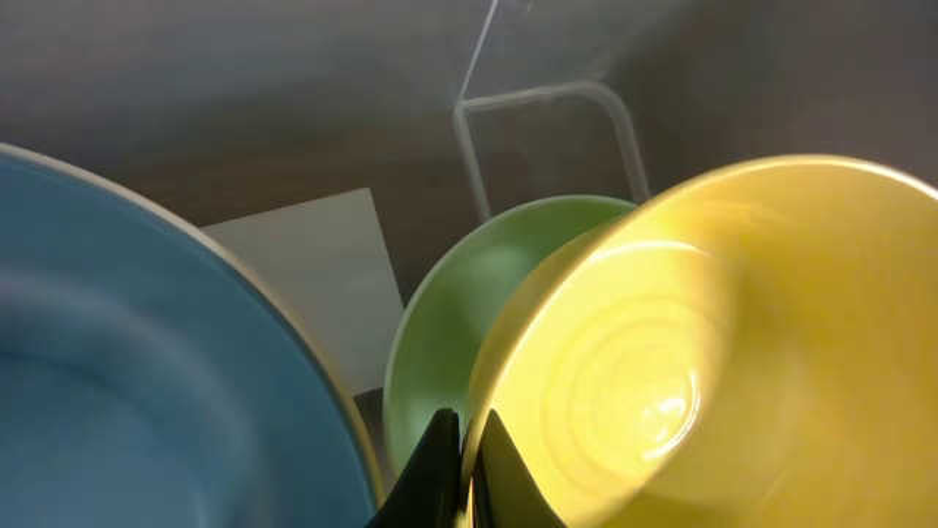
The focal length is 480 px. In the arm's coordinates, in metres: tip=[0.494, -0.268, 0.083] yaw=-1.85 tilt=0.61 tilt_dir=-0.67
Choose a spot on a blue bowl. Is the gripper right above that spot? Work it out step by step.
Blue bowl: pixel (181, 424)
Going straight down, the gripper lands at: (408, 376)
Gap right in the picture ≈ -0.069 m
Gap up in the picture ≈ -0.009 m
Picture right, in the arm's axes = (cos(yaw), sin(yaw)) = (cos(-1.85), sin(-1.85)) = (-0.276, -0.961)
Picture up, in the arm's axes = (-sin(yaw), cos(yaw)) = (0.961, -0.276)
Move = gap right · picture right + gap up · picture up = -0.069 · (-0.276, -0.961) + (-0.009) · (0.961, -0.276) = (0.010, 0.069) m
New position = tip + move = (0.494, -0.268) + (0.010, 0.069) = (0.504, -0.199) m
Length of the move = √(0.010² + 0.069²) = 0.070 m
Lined up (within 0.02 m)? 0.070 ≥ 0.02, so no
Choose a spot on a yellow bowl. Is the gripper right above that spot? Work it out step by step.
Yellow bowl: pixel (705, 374)
Going straight down, the gripper lands at: (408, 376)
Gap right in the picture ≈ 0.072 m
Gap up in the picture ≈ 0.008 m
Picture right, in the arm's axes = (cos(yaw), sin(yaw)) = (cos(-1.85), sin(-1.85)) = (-0.276, -0.961)
Picture up, in the arm's axes = (-sin(yaw), cos(yaw)) = (0.961, -0.276)
Move = gap right · picture right + gap up · picture up = 0.072 · (-0.276, -0.961) + 0.008 · (0.961, -0.276) = (-0.012, -0.071) m
New position = tip + move = (0.494, -0.268) + (-0.012, -0.071) = (0.482, -0.339) m
Length of the move = √((-0.012)² + (-0.071)²) = 0.072 m
Lined up (within 0.02 m)? 0.072 ≥ 0.02, so no
